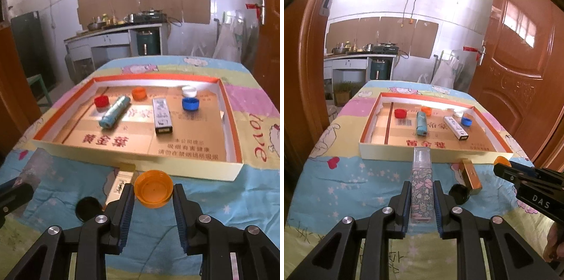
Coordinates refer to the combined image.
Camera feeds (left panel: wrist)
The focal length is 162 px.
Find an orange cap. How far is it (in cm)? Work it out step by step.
Position in the image: (154, 188)
Opposite edges: (153, 169), (153, 208)
Span in the image = 208 − 169 = 39 px
Physical span ≈ 3.1 cm
Distance from the camera = focal length × physical span ÷ span in the image = 162 × 3.1 ÷ 39 = 12.9 cm
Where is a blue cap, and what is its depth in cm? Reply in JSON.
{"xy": [190, 104], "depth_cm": 25.2}
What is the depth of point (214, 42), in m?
1.579
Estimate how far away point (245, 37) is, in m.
1.068
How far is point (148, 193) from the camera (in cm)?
12.5
